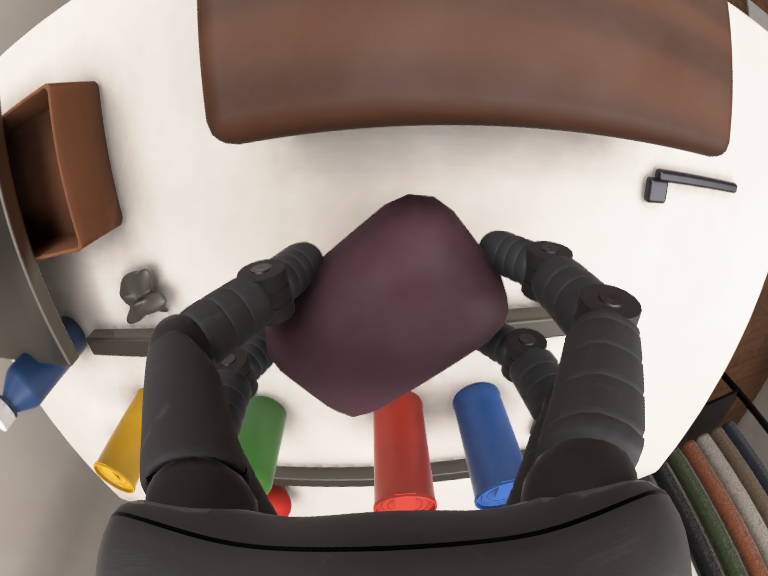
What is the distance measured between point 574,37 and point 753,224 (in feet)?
1.156

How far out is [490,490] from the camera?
19.3 centimetres

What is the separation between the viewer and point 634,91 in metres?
0.084

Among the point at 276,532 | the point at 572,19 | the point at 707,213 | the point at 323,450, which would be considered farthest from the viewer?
the point at 323,450

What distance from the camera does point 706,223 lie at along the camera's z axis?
0.210 meters

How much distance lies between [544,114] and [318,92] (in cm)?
7.0

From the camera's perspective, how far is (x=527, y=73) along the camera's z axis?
85 mm

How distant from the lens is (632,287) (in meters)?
0.239

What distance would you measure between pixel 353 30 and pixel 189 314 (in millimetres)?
90

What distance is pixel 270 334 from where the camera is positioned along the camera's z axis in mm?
121

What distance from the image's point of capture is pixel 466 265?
105 mm

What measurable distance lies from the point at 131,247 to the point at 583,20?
0.293 m

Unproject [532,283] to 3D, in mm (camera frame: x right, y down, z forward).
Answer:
(46, -1, 101)

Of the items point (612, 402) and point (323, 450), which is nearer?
point (612, 402)

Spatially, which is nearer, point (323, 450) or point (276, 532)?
point (276, 532)

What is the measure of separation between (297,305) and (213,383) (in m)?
0.055

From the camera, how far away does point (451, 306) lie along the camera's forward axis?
0.106 meters

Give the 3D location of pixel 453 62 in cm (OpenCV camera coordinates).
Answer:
(2.0, -6.5, 8.4)

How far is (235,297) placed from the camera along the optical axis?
0.089 metres

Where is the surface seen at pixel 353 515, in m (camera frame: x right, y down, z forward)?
(-0.004, 0.028, 0.037)

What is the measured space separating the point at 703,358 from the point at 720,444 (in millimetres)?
1549

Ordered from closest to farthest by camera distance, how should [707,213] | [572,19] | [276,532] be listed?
[276,532], [572,19], [707,213]

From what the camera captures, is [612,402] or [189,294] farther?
[189,294]
